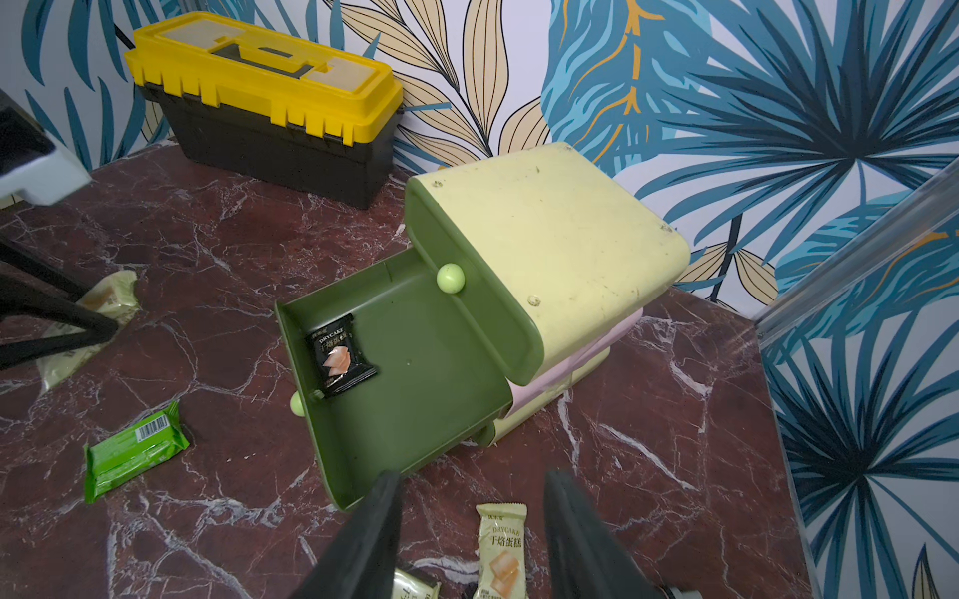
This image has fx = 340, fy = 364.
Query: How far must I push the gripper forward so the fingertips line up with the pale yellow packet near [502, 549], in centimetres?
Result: 12.6 centimetres
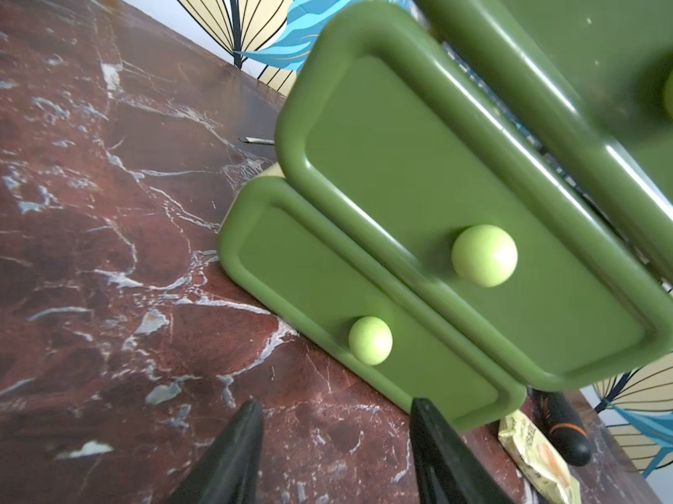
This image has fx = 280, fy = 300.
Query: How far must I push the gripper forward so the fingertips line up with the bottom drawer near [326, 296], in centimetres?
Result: 7.0 centimetres
